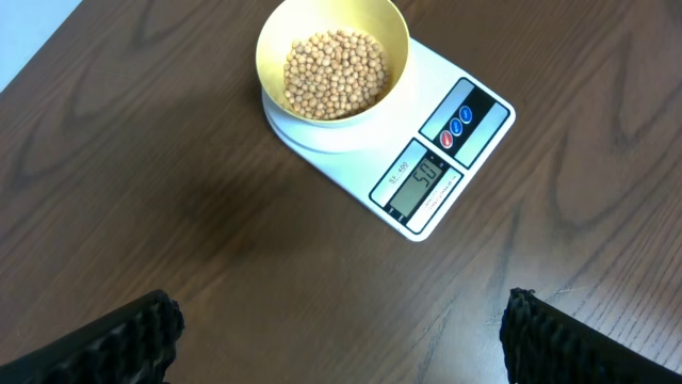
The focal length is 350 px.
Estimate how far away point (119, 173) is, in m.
0.355
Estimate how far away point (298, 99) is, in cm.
29.4
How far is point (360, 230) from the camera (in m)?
0.314
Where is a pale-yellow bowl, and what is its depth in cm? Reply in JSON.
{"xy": [302, 17], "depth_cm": 29.1}
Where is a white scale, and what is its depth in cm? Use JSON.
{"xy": [403, 159], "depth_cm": 30.3}
